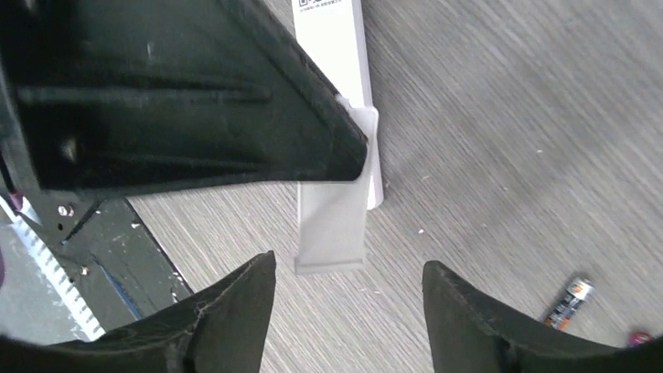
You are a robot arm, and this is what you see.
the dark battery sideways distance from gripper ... 12.2 centimetres right
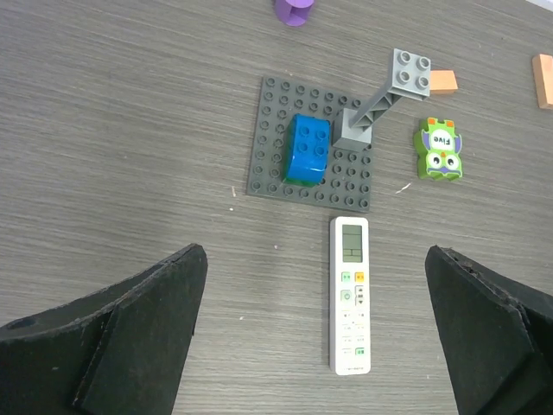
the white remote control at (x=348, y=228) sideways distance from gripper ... 2.3 centimetres right
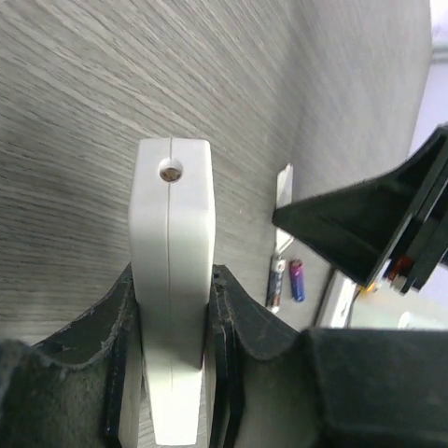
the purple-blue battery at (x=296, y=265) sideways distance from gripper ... 9.4 centimetres right
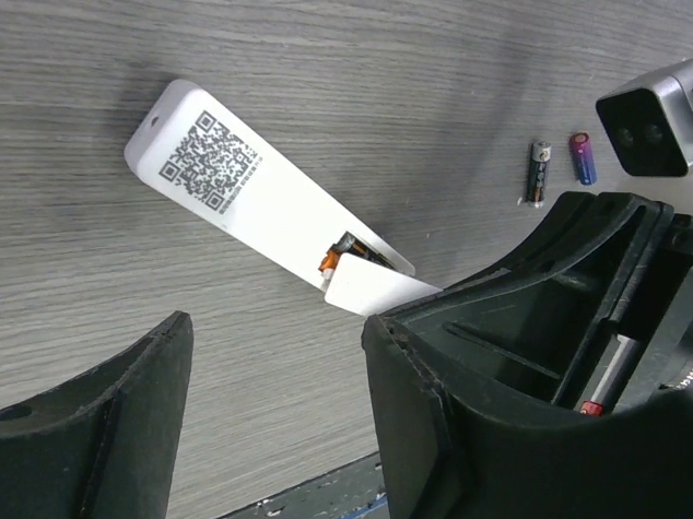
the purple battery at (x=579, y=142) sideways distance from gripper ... 18.6 centimetres right
